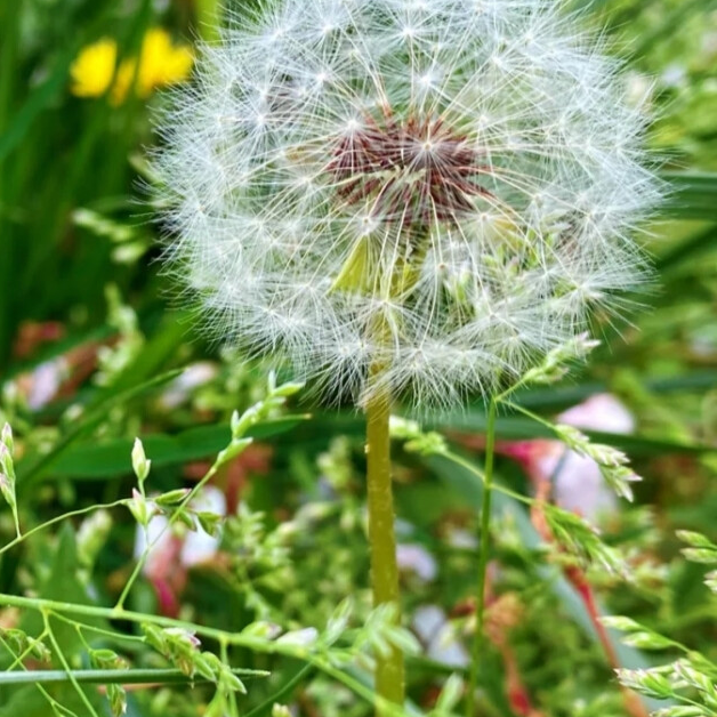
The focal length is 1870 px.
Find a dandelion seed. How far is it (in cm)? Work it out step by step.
Pixel: (405, 177)
Opposite edges: (156, 172), (655, 177)
Span in pixels = sqrt((655 - 156)**2 + (177 - 172)**2) = 499 px
Physical span ~ 4.7 cm
Distance from the camera = focal length * physical span / span in pixels = 1870 * 4.7 / 499 = 17.6 cm
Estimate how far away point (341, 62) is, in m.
0.182
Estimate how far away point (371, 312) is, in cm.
16.7
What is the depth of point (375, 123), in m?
0.174
